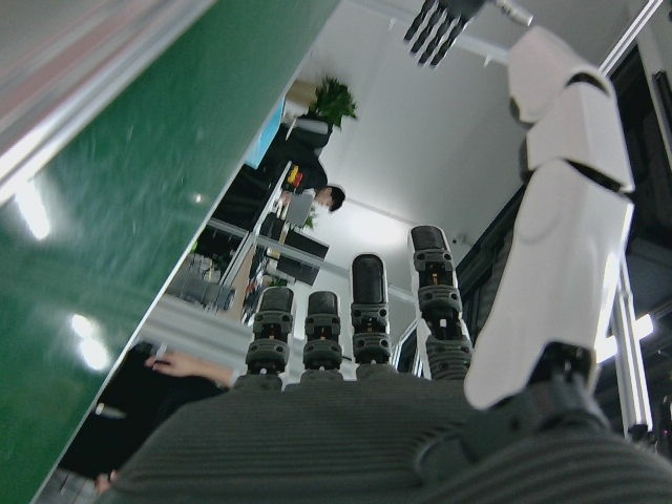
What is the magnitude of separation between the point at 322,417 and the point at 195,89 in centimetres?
32.0

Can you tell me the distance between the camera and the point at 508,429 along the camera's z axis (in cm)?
7.0

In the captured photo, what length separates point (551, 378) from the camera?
7.3 cm

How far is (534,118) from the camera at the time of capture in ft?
0.333

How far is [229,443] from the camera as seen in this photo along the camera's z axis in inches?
3.22

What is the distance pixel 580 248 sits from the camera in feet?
0.249

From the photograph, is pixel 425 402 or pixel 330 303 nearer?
pixel 425 402

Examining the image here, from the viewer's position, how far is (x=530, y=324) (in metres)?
0.077

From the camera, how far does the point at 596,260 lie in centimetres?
7.6

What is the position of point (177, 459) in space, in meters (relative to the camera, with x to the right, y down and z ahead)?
(-0.026, 0.033, 0.080)

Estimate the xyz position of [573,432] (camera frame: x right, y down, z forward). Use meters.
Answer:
(0.032, 0.024, 0.065)

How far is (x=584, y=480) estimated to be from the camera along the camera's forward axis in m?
0.060

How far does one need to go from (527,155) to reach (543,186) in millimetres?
12

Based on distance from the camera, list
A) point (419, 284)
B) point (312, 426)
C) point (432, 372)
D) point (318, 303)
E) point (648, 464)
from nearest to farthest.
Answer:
point (648, 464)
point (312, 426)
point (432, 372)
point (419, 284)
point (318, 303)

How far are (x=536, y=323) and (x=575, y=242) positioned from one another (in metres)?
0.014

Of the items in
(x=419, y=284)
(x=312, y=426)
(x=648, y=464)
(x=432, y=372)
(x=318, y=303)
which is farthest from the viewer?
(x=318, y=303)

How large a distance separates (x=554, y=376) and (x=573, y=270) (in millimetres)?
17

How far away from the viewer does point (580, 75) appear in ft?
0.323

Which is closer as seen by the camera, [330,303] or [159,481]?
[159,481]

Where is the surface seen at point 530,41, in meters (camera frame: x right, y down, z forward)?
(0.044, -0.048, 0.109)

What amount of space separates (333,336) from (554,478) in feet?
0.550

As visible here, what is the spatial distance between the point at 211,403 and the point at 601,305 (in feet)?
0.231

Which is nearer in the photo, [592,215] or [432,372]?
[592,215]
